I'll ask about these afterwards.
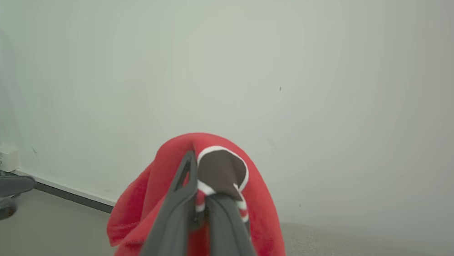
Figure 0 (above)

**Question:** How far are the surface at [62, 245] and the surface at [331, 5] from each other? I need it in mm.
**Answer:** 1060 millimetres

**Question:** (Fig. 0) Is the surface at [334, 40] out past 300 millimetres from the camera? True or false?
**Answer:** True

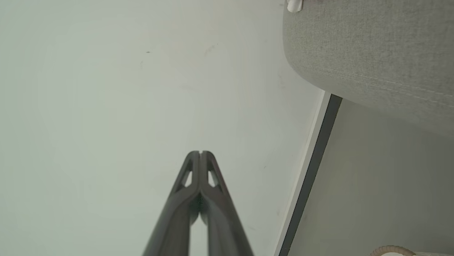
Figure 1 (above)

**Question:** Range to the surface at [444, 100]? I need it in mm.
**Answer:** Close to 172 millimetres.

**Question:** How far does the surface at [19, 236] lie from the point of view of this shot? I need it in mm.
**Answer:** 712 millimetres.

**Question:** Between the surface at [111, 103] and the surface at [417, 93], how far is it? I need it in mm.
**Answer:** That's roughly 655 millimetres.

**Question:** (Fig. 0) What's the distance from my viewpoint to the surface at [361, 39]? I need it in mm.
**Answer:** The depth is 588 millimetres.

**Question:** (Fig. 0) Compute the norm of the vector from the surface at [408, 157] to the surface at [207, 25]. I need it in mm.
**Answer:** Close to 660 millimetres.

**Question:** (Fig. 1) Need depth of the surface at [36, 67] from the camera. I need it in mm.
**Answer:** The surface at [36, 67] sits about 553 millimetres away.

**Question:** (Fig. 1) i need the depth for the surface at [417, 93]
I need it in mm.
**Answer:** Roughly 193 millimetres.

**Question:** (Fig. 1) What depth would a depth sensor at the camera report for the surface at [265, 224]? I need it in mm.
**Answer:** It's 849 millimetres away.

